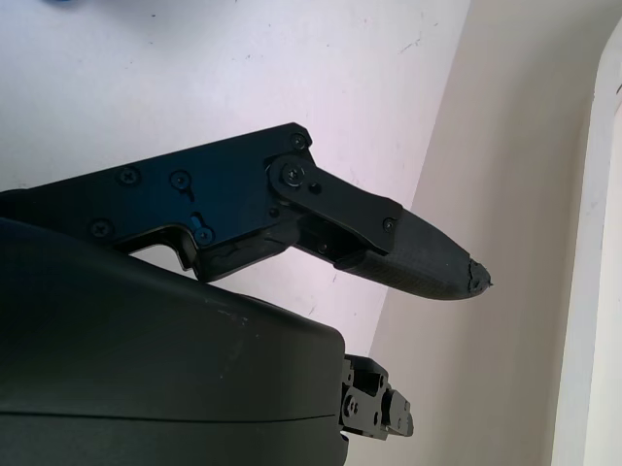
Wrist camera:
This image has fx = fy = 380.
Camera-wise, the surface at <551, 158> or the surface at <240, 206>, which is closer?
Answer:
The surface at <240, 206> is nearer the lens.
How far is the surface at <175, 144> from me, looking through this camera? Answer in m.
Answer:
Looks like 0.214 m.
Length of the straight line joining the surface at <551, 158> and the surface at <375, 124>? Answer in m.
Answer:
It's about 0.450 m.
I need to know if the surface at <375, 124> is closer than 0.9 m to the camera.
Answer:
Yes
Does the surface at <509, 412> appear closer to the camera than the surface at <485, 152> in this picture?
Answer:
Yes
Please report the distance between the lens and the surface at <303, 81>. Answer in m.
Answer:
Maybe 0.307 m.
